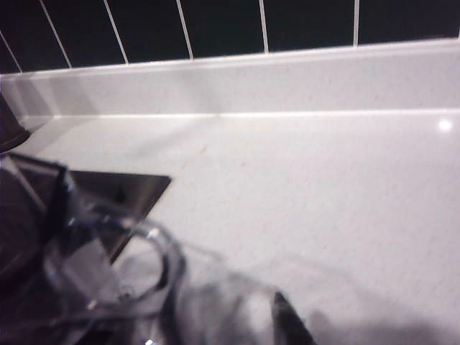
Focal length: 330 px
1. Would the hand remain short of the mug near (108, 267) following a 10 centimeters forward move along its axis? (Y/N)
N
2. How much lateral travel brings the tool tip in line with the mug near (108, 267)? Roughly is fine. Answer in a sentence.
In the left-right direction, the mug near (108, 267) is displaced from the claw by 3 inches left.
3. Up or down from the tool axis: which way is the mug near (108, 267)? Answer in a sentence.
In the end effector's frame, pointing straight at the mug near (108, 267) requires the gripper to move down.
